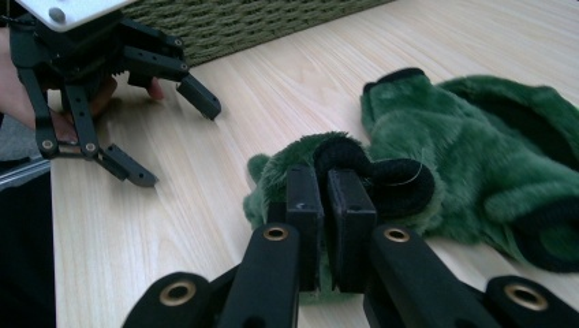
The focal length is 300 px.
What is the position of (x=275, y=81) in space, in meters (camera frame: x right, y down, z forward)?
(-0.014, -0.084, 0.303)

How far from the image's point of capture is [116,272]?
192 millimetres

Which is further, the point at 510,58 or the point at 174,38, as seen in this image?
the point at 510,58

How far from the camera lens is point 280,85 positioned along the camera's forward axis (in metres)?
0.298

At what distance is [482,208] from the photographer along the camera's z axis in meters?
0.172

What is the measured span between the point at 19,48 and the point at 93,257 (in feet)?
0.464

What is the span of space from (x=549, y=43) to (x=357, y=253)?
1.255 ft

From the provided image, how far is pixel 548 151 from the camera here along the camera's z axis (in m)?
0.196

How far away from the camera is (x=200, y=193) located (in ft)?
0.739

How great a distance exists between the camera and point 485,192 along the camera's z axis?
0.171 meters

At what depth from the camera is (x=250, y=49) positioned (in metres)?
0.342

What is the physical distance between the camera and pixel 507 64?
29.5 centimetres

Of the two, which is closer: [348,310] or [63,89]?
[348,310]

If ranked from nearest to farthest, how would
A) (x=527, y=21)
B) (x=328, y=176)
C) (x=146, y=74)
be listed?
1. (x=328, y=176)
2. (x=146, y=74)
3. (x=527, y=21)

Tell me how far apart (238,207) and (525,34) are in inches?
14.28

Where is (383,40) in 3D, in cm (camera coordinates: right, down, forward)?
(10.7, -14.1, 33.7)
